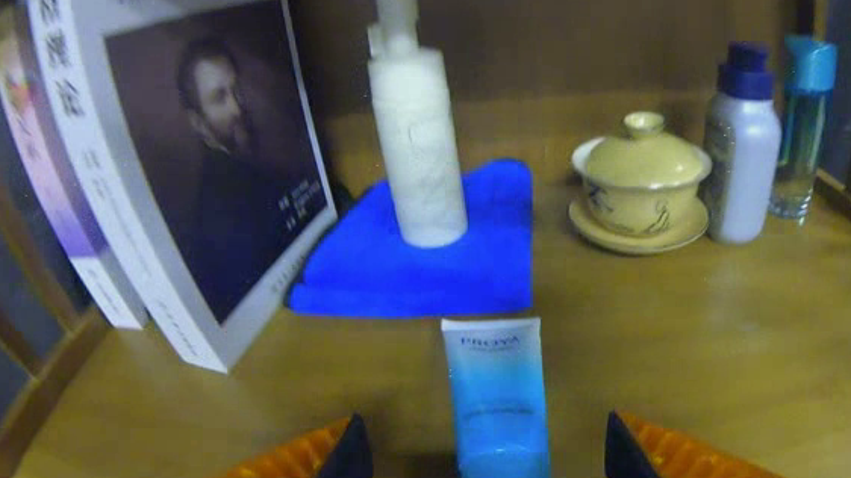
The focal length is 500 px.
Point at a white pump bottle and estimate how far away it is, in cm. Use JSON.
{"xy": [405, 64], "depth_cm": 24.5}
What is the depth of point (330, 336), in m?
0.252
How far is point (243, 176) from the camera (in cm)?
24.7
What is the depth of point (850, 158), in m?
0.287
